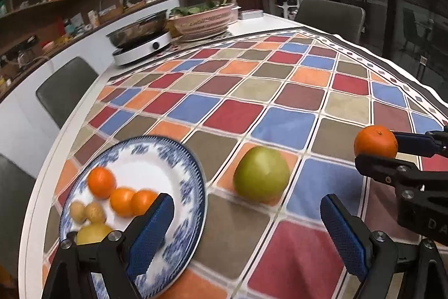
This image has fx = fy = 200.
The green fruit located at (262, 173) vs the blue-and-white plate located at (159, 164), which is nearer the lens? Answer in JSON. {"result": "green fruit"}
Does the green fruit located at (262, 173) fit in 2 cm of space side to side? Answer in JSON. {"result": false}
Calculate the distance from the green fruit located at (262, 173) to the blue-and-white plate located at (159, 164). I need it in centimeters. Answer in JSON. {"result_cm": 13.5}
